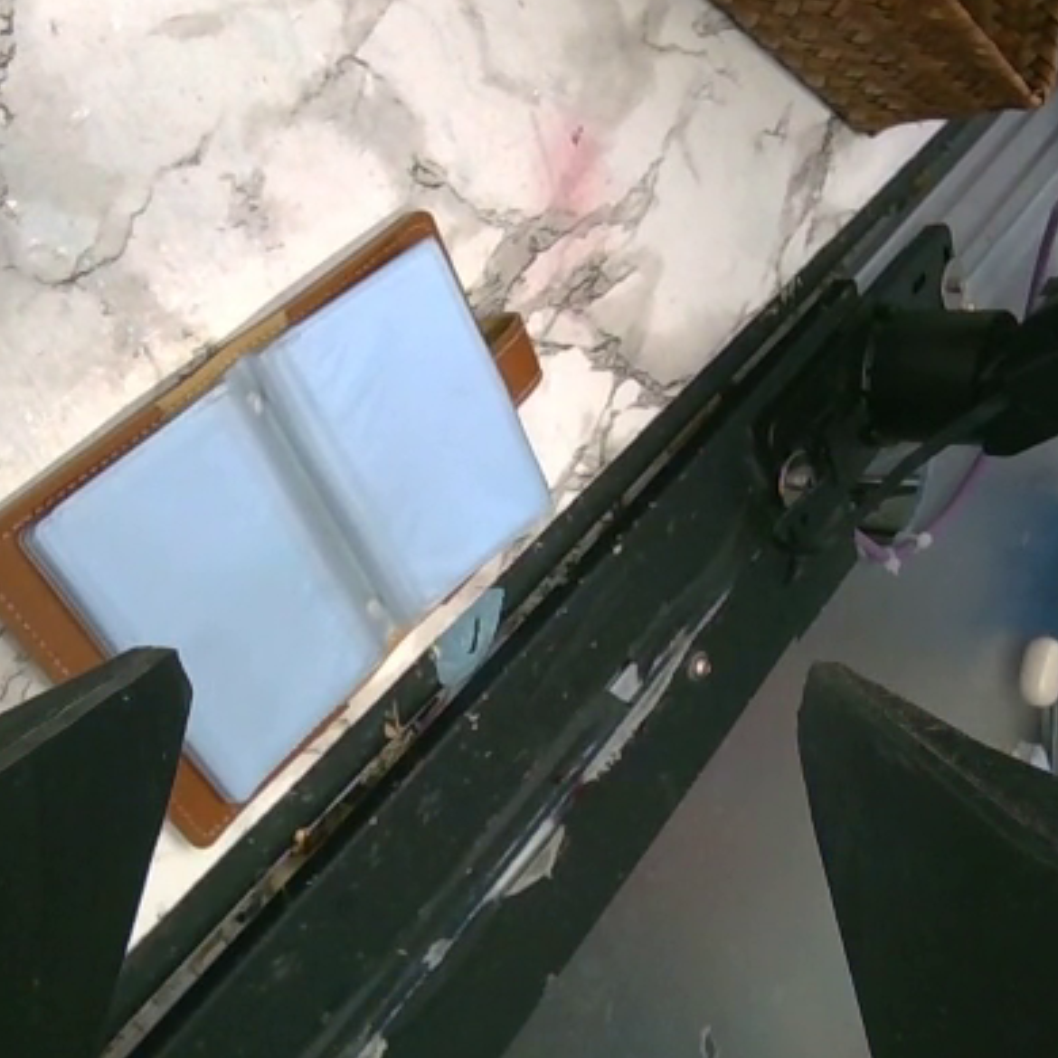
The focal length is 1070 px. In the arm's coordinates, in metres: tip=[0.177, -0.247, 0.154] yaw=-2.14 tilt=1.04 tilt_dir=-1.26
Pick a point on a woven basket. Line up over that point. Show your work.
Woven basket: at (912, 6)
Where the gripper would land: (67, 581)
Offset right in the image ≈ 0.278 m
Offset up in the image ≈ 0.176 m
Image right, in the arm's axes = (cos(yaw), sin(yaw)) = (cos(-2.14), sin(-2.14)) = (-0.539, -0.842)
Image up, in the arm's axes = (-sin(yaw), cos(yaw)) = (0.842, -0.539)
Move = offset right × image right + offset up × image up = 0.278 × (-0.539, -0.842) + 0.176 × (0.842, -0.539) = (-0.002, -0.329) m
New position = tip + move = (0.177, -0.247) + (-0.002, -0.329) = (0.175, -0.576) m
Distance to move = √((-0.002)² + (-0.329)²) = 0.329 m
Lined up to begin with (within 0.02 m)? 0.329 ≥ 0.02, so no
